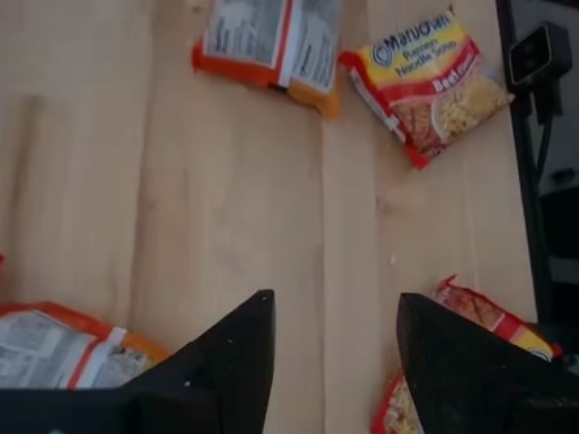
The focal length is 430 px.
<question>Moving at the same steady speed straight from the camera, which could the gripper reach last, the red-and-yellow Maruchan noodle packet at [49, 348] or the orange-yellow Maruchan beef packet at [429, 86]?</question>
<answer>The orange-yellow Maruchan beef packet.</answer>
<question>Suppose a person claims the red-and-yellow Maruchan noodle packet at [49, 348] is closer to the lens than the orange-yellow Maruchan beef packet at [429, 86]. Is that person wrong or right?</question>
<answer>Right.</answer>
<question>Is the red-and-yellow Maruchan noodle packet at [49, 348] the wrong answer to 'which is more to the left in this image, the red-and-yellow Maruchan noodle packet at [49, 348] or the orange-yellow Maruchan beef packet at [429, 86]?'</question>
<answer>No.</answer>
